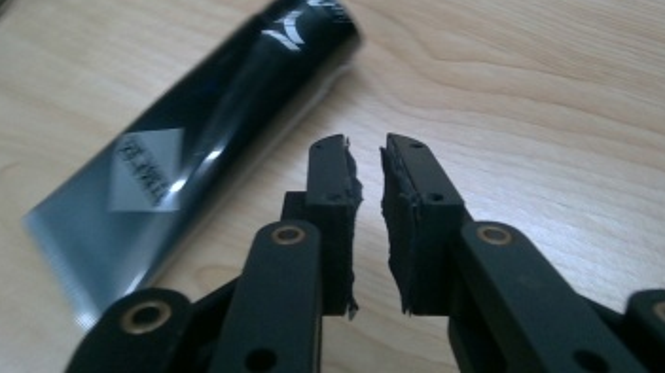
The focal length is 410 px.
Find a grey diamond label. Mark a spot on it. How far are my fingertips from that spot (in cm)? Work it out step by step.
Where the fingertips would meet: pixel (363, 169), depth ≈ 11.2 cm
Grey diamond label: pixel (146, 159), depth ≈ 14.6 cm
Ahead = object depth − fingertip depth = 14.6 − 11.2 = 3.4 cm
Right of the fingertips ≈ -7.4 cm
Down from the fingertips ≈ -0.1 cm
Total distance = √(ahead² + right² + down²) = √(3.4² + (-7.4)² + (-0.1)²) = 8.1 cm
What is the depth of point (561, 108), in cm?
16.4
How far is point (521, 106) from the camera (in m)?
0.166
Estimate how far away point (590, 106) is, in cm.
16.4
